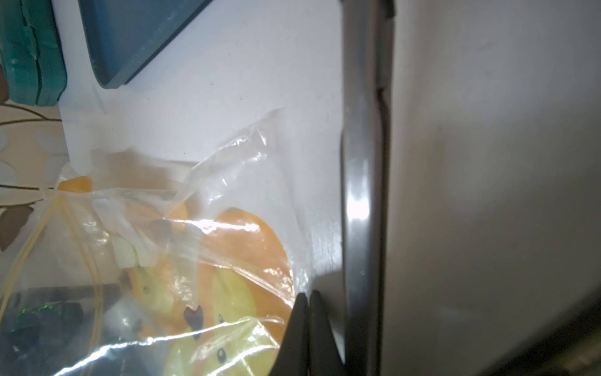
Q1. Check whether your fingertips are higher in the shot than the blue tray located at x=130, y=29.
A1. no

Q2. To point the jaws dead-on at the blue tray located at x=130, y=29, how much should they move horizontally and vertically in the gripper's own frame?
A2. left 12.7 cm, up 11.4 cm

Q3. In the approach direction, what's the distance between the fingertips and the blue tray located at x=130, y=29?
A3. 11.8 cm

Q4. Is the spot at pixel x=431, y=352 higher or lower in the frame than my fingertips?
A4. lower

